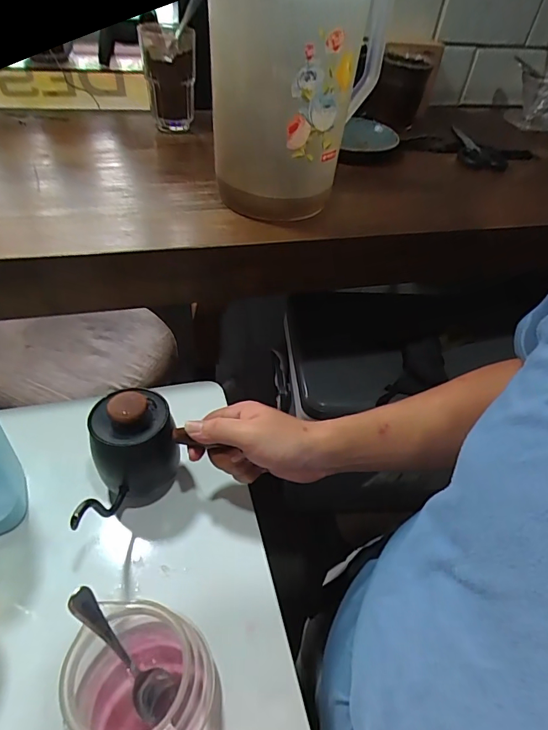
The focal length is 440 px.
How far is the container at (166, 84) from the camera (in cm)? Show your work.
Edge pixels: (166, 26), (166, 132)
Real span across the view ≈ 15.6 cm
Span in pixels = 132 − 26 = 106 px
Distance from the camera = focal length × real span ÷ span in pixels = 440 × 15.6 ÷ 106 = 64.8 cm
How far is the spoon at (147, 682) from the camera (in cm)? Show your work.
Edge pixels: (81, 586), (166, 714)
Real span across the view ≈ 10.6 cm
Span in pixels = √((166 − 81)² + (714 − 586)²) = 154 px
Distance from the camera = focal length × real span ÷ span in pixels = 440 × 10.6 ÷ 154 = 30.3 cm
